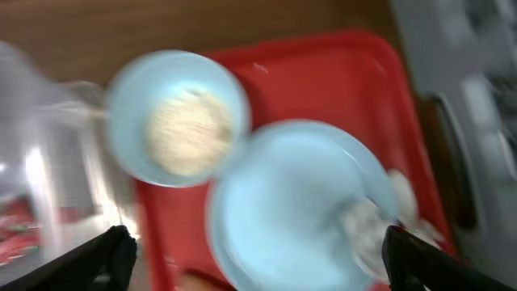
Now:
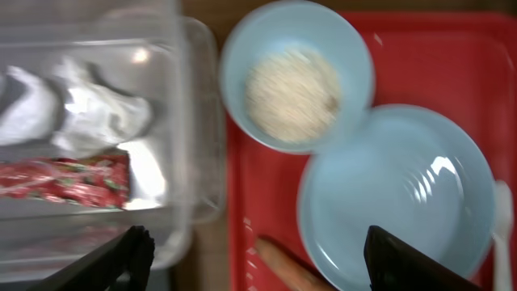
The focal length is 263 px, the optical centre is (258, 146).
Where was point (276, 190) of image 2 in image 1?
[192, 222]
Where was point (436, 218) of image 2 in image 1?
[348, 217]
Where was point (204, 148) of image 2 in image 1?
[114, 197]
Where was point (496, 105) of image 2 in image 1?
[376, 104]
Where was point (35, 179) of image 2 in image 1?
out of view
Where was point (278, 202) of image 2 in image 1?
[196, 234]
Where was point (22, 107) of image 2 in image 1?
out of view
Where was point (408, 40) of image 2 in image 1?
[287, 64]
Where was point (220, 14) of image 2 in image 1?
[112, 72]
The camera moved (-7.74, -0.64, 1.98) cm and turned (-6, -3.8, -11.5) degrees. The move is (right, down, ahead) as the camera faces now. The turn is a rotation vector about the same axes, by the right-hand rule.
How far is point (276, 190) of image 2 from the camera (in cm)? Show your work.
Match in image 1: (192, 222)
Lens distortion: small
With the camera's turn undone = (192, 222) rotated by (6, 3.8, 11.5) degrees = (201, 180)
Disparity in x = 201 - 276 = -75 px
Pixels from centre = 201 - 258 = -57 px
Depth = (focal length * move right - pixels from centre * move ahead) / disparity = (263 * (-7.74) - (-57) * 1.98) / (-75) = (-2035.62 - (-112.86)) / (-75) = -1922.76 / (-75) = 25.6 cm
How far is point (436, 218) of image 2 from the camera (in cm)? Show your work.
Match in image 1: (348, 217)
Lens distortion: small
With the camera's turn undone = (348, 217) rotated by (6, 3.8, 11.5) degrees = (352, 208)
Disparity in x = 352 - 436 = -84 px
Pixels from centre = 352 - 258 = 94 px
Depth = (focal length * move right - pixels from centre * move ahead) / disparity = (263 * (-7.74) - 94 * 1.98) / (-84) = (-2035.62 - 186.12) / (-84) = -2221.74 / (-84) = 26.4 cm
